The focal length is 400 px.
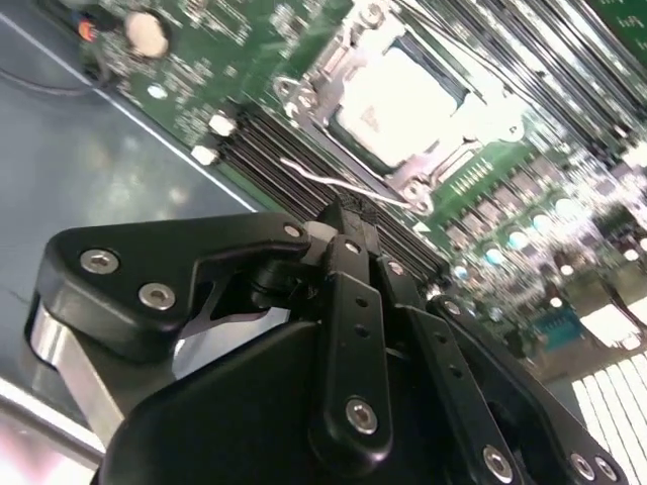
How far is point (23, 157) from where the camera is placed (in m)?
0.248

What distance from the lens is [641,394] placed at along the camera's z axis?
181mm

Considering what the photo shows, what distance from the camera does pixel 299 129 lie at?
0.670 ft

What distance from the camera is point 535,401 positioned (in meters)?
0.090

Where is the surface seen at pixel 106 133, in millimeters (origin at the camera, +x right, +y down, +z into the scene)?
(-121, -60, 224)

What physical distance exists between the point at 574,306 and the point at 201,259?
0.663 ft

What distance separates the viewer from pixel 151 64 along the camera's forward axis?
0.204m

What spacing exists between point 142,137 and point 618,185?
0.243 m

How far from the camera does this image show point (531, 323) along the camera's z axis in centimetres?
24.0

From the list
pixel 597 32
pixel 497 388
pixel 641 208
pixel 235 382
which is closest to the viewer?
pixel 235 382

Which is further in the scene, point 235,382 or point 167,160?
point 167,160

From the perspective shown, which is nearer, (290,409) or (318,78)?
(290,409)

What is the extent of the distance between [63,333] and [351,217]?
0.315 feet

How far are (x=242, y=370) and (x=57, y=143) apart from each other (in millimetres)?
234

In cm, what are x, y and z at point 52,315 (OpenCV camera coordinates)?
(-4.6, 1.3, 6.8)

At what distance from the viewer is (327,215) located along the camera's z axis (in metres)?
0.152

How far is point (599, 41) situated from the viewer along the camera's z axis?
15.7cm

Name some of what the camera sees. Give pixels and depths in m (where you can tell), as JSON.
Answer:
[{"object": "thin silvery lever wire", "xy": [334, 183]}, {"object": "cpu cover", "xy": [450, 136], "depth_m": 0.186}]
